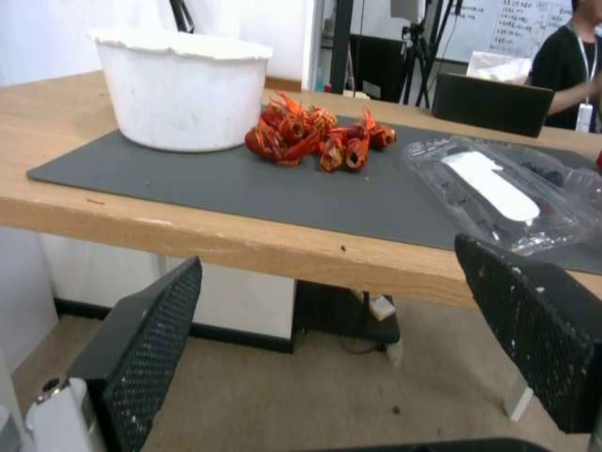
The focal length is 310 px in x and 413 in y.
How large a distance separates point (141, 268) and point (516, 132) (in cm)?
121.8

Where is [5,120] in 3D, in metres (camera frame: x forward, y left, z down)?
(0.386, 0.379, -0.104)

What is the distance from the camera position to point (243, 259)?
0.249 metres

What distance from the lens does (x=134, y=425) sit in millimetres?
74

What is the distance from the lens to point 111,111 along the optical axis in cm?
46.5

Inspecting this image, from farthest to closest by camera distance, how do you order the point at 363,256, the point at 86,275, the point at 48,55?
the point at 86,275
the point at 48,55
the point at 363,256

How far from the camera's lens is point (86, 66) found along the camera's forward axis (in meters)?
0.850

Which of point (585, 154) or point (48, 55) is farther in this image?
point (48, 55)

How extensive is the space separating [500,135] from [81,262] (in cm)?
140.1

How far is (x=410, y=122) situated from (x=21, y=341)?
55.65 inches

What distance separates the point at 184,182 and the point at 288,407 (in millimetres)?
873

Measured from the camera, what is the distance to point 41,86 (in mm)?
537

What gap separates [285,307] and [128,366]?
1.066 m

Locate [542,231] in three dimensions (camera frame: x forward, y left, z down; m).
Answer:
(0.275, -0.220, 0.002)

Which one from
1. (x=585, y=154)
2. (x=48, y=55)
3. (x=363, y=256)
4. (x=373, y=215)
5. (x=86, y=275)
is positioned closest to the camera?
(x=363, y=256)

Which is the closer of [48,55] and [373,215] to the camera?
[373,215]

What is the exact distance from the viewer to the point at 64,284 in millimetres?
1208

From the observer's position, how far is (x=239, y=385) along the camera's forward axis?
107.3 cm

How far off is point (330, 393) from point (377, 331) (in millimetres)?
281

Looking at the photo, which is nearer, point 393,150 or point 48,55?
point 393,150

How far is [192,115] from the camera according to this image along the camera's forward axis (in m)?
0.345

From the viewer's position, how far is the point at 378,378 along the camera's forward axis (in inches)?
45.06

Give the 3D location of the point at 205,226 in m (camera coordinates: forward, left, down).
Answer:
(0.253, 0.079, -0.001)
